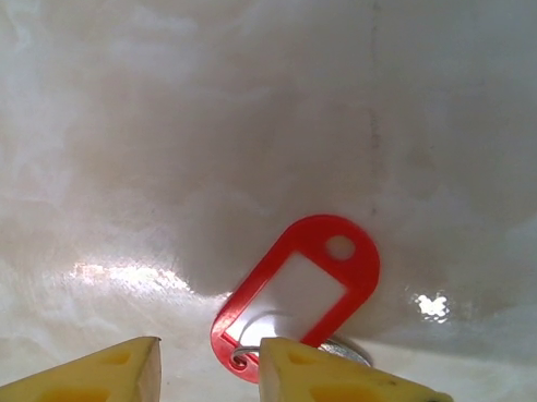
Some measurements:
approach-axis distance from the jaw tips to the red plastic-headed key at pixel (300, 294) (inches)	0.4
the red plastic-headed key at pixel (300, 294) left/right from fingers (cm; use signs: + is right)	2.1
